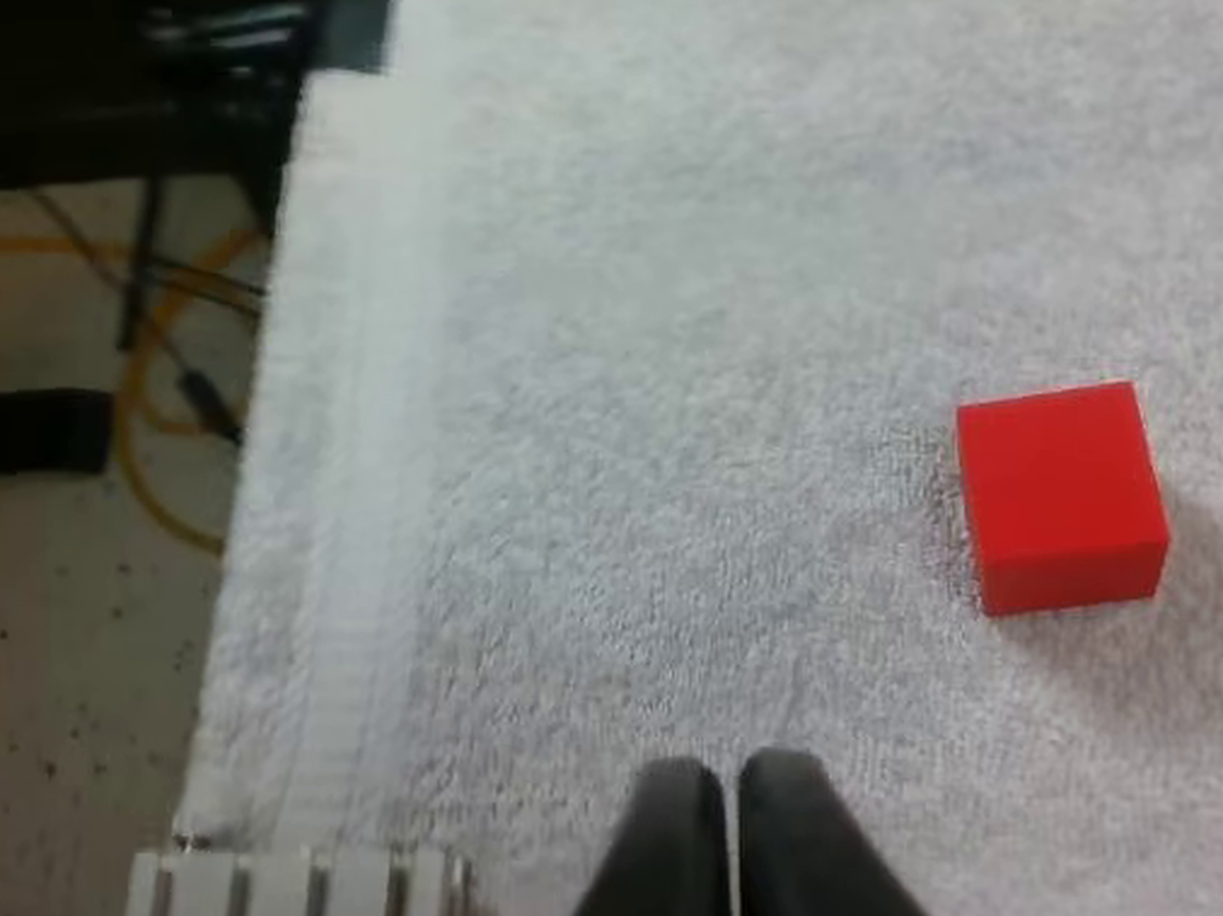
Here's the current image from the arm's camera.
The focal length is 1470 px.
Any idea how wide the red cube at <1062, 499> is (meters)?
About 0.039 m.
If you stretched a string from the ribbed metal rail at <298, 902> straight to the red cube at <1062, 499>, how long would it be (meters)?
That's roughly 0.189 m.
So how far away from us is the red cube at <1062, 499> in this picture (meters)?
0.309 m or so.
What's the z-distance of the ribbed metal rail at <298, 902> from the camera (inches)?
Looks like 13.0 in.
